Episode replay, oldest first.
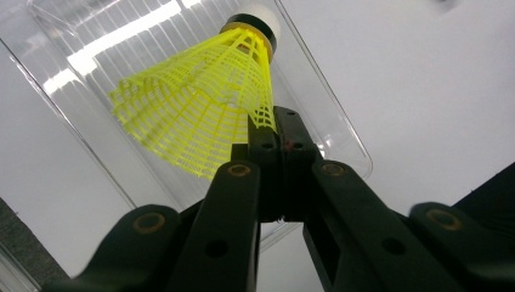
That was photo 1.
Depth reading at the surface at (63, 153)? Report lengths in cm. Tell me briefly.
The depth is 23 centimetres.
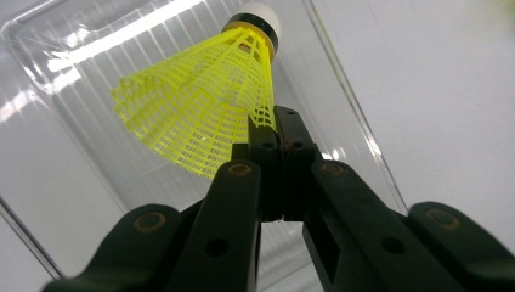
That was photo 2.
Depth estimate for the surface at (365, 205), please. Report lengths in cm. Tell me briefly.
Estimated at 7 centimetres.
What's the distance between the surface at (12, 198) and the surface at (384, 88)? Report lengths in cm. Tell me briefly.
roughly 27 centimetres
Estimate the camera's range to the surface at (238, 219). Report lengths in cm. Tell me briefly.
I'd say 6 centimetres.
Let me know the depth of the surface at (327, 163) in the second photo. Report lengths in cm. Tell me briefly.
Depth: 8 centimetres.
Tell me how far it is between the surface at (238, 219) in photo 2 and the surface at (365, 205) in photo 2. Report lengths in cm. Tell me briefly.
My estimate is 3 centimetres.
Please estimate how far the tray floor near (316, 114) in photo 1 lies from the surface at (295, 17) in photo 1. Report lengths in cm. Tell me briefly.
~9 centimetres
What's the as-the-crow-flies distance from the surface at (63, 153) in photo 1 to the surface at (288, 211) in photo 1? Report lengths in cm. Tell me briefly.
The distance is about 23 centimetres.
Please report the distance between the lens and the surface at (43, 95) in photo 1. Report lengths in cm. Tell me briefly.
The surface at (43, 95) in photo 1 sits about 22 centimetres away.
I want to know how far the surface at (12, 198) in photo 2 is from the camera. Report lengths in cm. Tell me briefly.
The depth is 18 centimetres.
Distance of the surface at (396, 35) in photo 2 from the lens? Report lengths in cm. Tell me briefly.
Somewhere near 19 centimetres.
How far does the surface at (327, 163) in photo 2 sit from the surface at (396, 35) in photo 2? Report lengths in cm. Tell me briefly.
It's about 16 centimetres.
